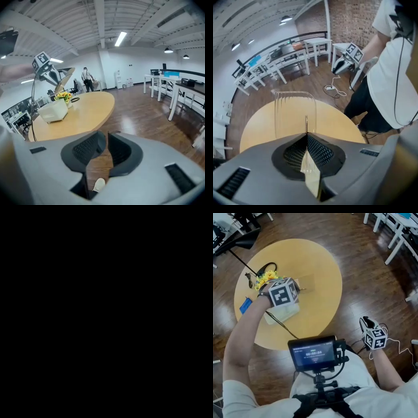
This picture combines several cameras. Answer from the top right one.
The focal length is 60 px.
Q1. Depth of pixel (337, 115) from the viewer? (in feet) Just the number.
A1. 1.1

Q2. Camera distance of pixel (253, 106)? (in feet) Just the number.
A2. 4.2

Q3. Ranking pixel (311, 104) and pixel (284, 90) by distance from the camera, which comes out farther?
A3. pixel (284, 90)

Q4. What's the camera depth reading for pixel (334, 107)? (in feet) Just the number.
A4. 1.2

Q5. What is the distance between pixel (254, 107) and pixel (334, 107), measured point to point? (in feet) Just the number.
A5. 6.9

